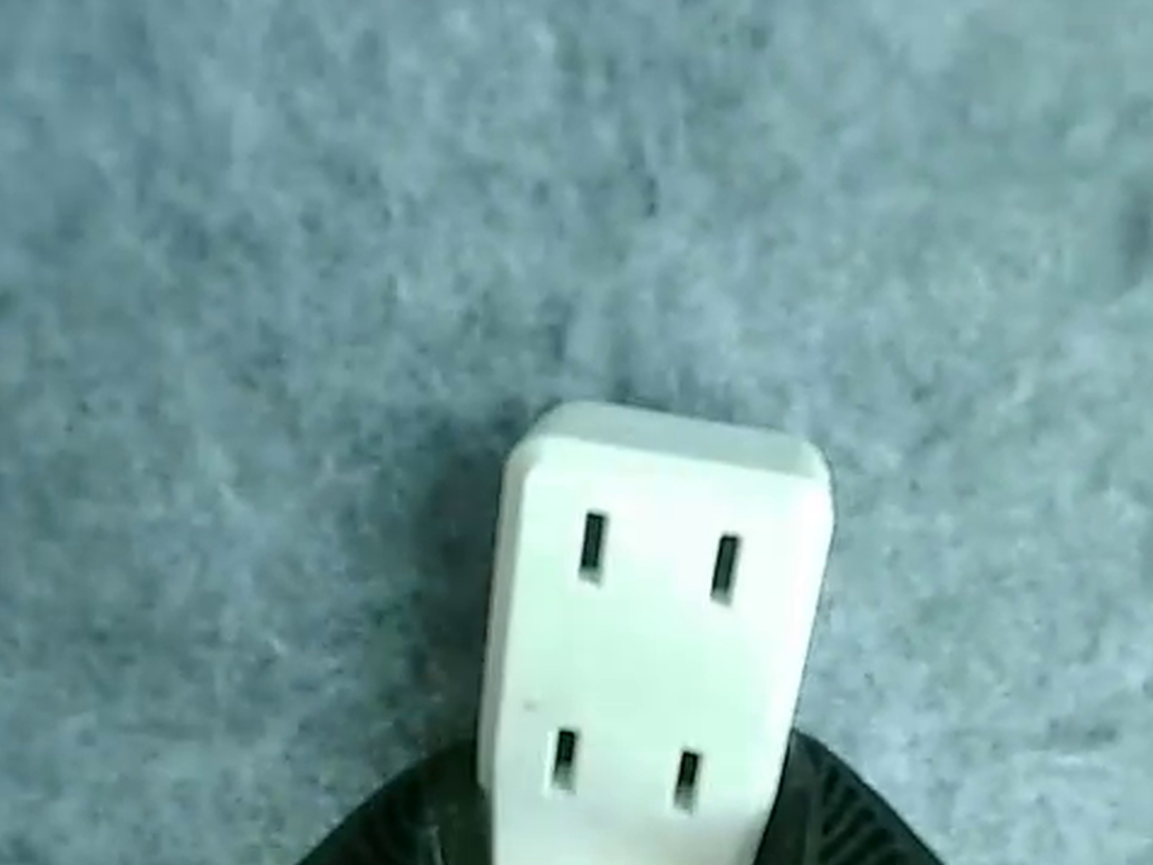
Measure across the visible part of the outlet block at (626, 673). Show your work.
Physical span: about 2.9 cm
Edges: (484, 650), (795, 702)
Span in the image = sqrt((795 - 484)^2 + (702 - 650)^2) = 315 px
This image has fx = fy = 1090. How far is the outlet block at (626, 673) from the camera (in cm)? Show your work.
Depth = focal length * physical span / span in the image = 1090 * 2.9 / 315 = 10.0 cm
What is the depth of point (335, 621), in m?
0.12
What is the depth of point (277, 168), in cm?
10.0
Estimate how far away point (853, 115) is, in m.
0.10
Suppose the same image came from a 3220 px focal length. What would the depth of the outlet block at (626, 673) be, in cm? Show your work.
Depth = focal length * physical span / span in the image = 3220 * 2.9 / 315 = 29.6 cm
